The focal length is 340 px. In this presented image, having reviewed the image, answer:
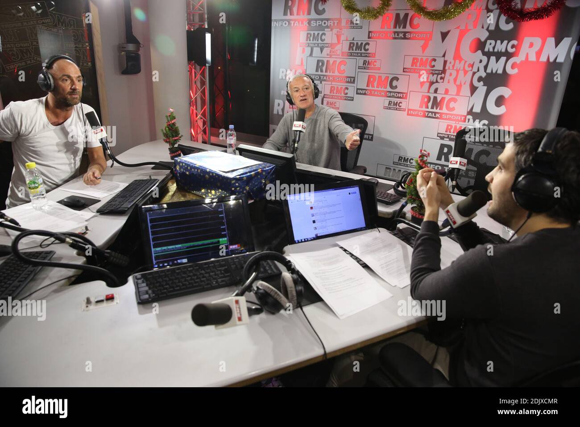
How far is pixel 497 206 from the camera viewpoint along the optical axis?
3.83 feet

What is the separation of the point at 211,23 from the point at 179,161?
3366 mm

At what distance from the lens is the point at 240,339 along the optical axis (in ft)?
3.54

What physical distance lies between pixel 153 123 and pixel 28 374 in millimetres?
4221

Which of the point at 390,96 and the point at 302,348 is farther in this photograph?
the point at 390,96

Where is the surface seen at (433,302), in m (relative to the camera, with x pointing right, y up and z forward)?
(0.48, -0.30, 1.14)

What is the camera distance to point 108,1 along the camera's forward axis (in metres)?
3.70

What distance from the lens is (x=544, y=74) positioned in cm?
329

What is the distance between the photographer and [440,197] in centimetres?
161

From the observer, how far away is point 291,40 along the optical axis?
4414 mm

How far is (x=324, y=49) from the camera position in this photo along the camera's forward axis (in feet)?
14.0

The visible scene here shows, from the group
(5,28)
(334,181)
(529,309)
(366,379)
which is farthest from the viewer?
(5,28)

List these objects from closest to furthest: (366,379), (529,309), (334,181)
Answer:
(529,309) → (366,379) → (334,181)

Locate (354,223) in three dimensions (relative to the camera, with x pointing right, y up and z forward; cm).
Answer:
(32, -5, 172)

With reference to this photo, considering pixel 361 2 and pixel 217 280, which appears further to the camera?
pixel 361 2

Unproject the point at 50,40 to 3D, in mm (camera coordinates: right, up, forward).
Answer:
(-2267, 1637, 3238)

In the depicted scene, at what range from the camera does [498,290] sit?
0.96 metres

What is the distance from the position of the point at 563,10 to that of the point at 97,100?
4698 mm

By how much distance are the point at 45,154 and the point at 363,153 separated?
3320 mm

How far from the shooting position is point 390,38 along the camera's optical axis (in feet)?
12.6

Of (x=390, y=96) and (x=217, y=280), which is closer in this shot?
(x=217, y=280)

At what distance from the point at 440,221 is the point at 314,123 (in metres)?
1.50

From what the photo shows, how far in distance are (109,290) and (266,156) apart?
4.15 ft
